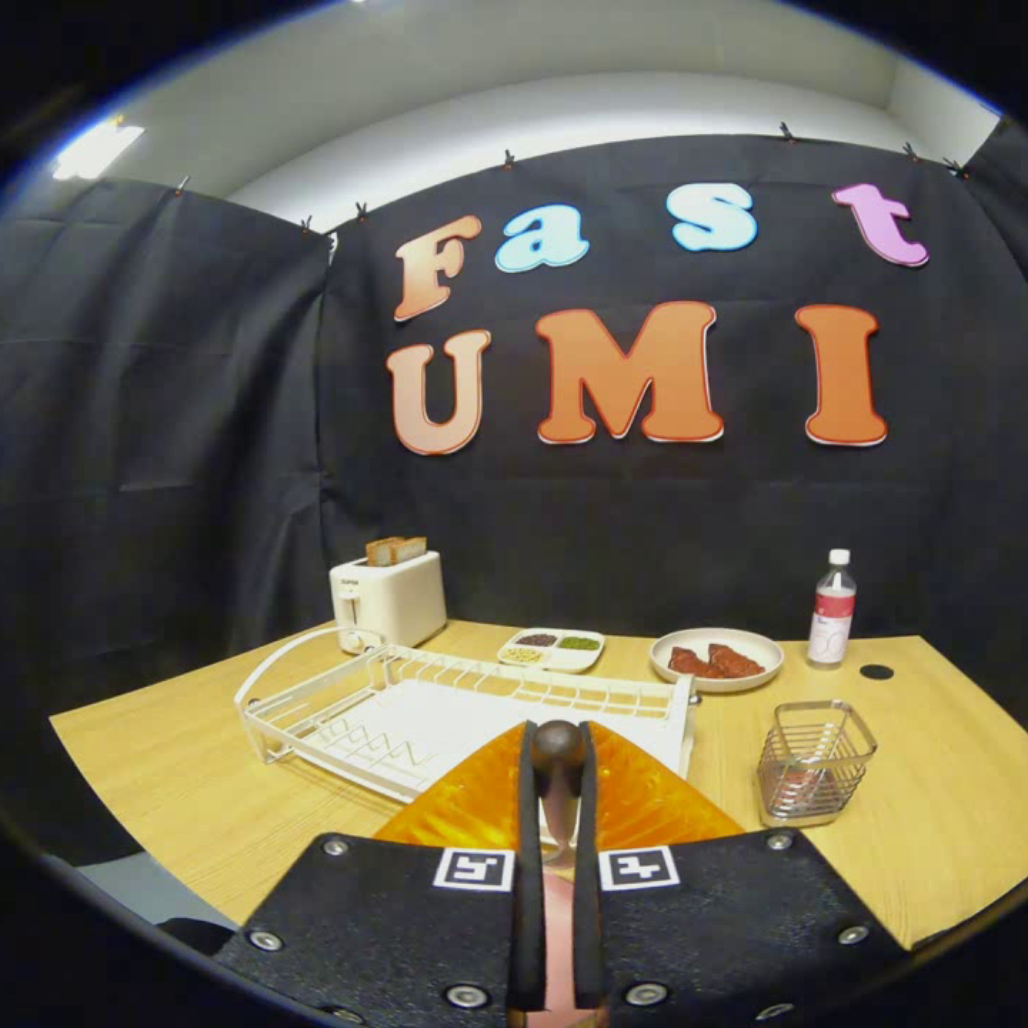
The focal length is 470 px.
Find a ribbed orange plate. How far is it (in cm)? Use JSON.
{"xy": [470, 807], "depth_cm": 9.1}
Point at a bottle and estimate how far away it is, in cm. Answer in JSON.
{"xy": [833, 610], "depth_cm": 54.1}
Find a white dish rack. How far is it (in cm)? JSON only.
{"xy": [427, 714], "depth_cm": 48.0}
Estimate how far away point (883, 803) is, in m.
0.249
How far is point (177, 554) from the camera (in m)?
0.783
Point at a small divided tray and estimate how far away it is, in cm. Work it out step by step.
Location: (553, 650)
Edges: (502, 646), (600, 654)
Span in pixels = sqrt((600 - 502)^2 + (654 - 646)^2) = 98 px
True span ≈ 15.2 cm
Distance = focal length * true span / span in pixels = 470 * 15.2 / 98 = 72.9 cm
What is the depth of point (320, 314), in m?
1.090
